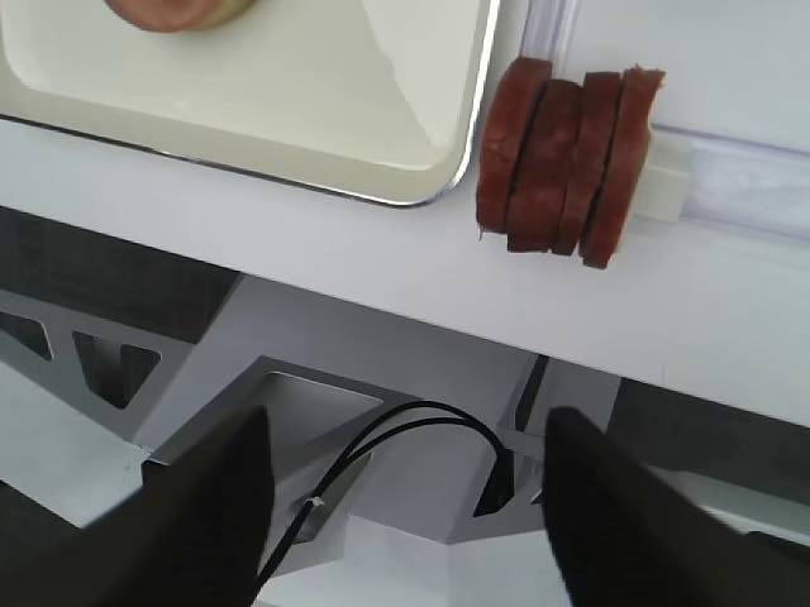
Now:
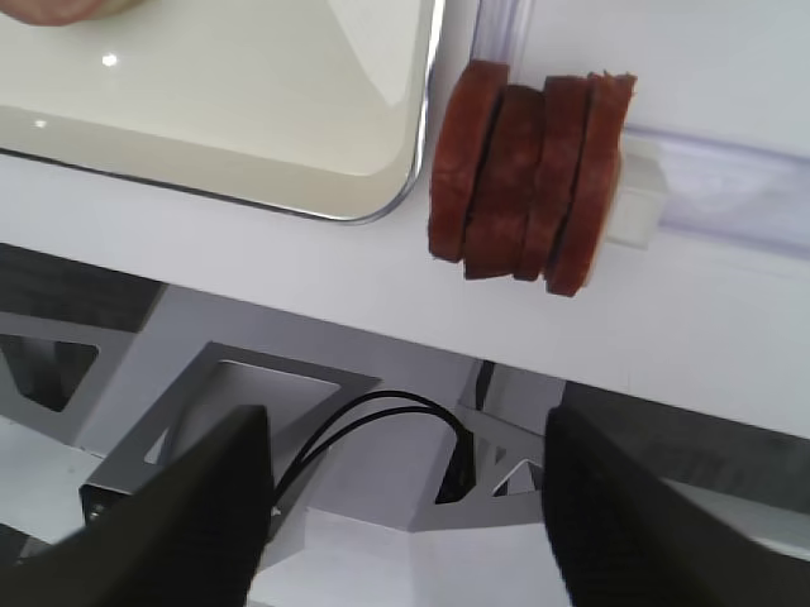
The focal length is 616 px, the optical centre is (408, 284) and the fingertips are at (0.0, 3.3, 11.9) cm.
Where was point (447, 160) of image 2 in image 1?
[494, 132]
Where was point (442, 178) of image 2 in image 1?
[490, 147]
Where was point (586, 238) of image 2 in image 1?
[618, 204]
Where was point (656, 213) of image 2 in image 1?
[683, 192]
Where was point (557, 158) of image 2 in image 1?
[593, 134]
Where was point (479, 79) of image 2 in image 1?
[525, 67]
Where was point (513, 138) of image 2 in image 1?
[554, 118]
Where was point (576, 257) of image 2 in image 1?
[609, 223]
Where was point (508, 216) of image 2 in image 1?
[548, 188]
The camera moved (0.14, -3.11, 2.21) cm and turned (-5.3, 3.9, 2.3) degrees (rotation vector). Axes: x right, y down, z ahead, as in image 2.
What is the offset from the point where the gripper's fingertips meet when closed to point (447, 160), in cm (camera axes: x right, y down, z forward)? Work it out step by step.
In image 1: (494, 132)
Lens distortion: small
Corrected for the turn = (494, 132) rotated by (5.3, -3.9, -2.3) degrees = (446, 69)
Disparity in y = 69 - 160 = -91 px
Pixels from centre = 69 - 284 = -215 px
Depth = (focal length * move down - pixels from centre * move ahead) / disparity = (616 * (-3.11) - (-215) * 2.21) / (-91) = (-1915.76 - (-475.15)) / (-91) = -1440.61 / (-91) = 15.8 cm
Right of the camera = (x - centre x) * depth / focal length = (447 - 408) * 15.8 / 616 = 1.0 cm
Down from the camera = (y - centre y) * depth / focal length = (160 - 284) * 15.8 / 616 = -3.2 cm
Offset = (right, down, depth) - fingertips = (1.0, -3.2, 15.8) - (0.0, 3.3, 11.9) = (1.0, -6.5, 3.9) cm
Would closing now pinch that exact spot? no
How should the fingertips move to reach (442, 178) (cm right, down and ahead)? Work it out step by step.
In image 1: (490, 147)
Lens distortion: small
Corrected for the turn = (490, 147) rotated by (5.3, -3.9, -2.3) degrees = (442, 84)
Disparity in y = 84 - 178 = -94 px
Pixels from centre = 84 - 284 = -200 px
Depth = (focal length * move down - pixels from centre * move ahead) / disparity = (616 * (-3.11) - (-200) * 2.21) / (-94) = (-1915.76 - (-442)) / (-94) = -1473.76 / (-94) = 15.7 cm
Right of the camera = (x - centre x) * depth / focal length = (442 - 408) * 15.7 / 616 = 0.9 cm
Down from the camera = (y - centre y) * depth / focal length = (178 - 284) * 15.7 / 616 = -2.7 cm
Offset = (right, down, depth) - fingertips = (0.9, -2.7, 15.7) - (0.0, 3.3, 11.9) = (0.9, -6.0, 3.8) cm
Would closing now pinch that exact spot? no
